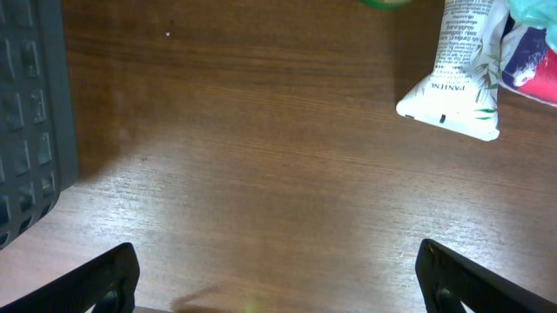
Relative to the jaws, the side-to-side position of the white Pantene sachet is 5 inches right.
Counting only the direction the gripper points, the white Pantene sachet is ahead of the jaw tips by 5 inches.
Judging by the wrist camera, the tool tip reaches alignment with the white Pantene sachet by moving up.
